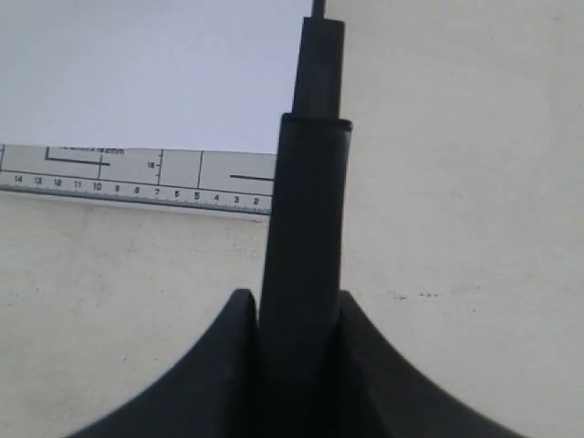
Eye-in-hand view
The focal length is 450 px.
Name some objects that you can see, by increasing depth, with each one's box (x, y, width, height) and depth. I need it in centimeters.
clear plastic ruler: [0, 145, 276, 74], 22.9 cm
white paper sheet: [0, 0, 311, 152], 23.4 cm

